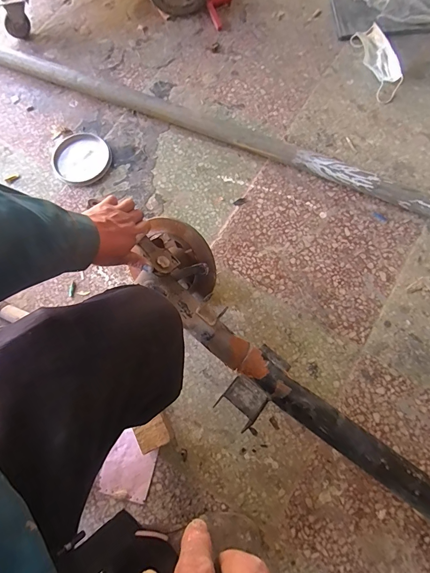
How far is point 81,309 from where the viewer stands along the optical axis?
45.6 cm

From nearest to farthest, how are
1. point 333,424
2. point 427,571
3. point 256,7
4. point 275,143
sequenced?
point 333,424
point 427,571
point 275,143
point 256,7

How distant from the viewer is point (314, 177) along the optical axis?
0.839 meters

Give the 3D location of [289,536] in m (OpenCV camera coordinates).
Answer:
(0.139, 0.466, 0.629)

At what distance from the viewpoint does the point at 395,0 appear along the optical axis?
3.131ft

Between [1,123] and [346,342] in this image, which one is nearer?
[346,342]

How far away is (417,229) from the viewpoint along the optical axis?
0.802 m

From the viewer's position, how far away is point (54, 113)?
2.986ft

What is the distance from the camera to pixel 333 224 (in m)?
0.805

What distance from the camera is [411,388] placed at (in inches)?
27.73

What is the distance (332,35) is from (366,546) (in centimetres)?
124.7

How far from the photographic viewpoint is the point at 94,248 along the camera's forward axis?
1.701 ft

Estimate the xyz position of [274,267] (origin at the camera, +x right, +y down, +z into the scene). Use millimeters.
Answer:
(137, -43, 776)

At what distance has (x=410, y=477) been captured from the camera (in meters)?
0.536

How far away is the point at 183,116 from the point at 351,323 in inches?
25.49

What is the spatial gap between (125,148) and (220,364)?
23.61 inches

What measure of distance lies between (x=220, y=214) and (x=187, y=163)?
0.168m

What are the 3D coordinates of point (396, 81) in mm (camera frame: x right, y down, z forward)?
(486, -547, 908)

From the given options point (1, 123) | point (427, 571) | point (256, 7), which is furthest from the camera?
point (256, 7)

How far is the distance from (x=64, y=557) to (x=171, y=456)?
14.81 inches

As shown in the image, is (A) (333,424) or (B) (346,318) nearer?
(A) (333,424)

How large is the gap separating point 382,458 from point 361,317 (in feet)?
0.954
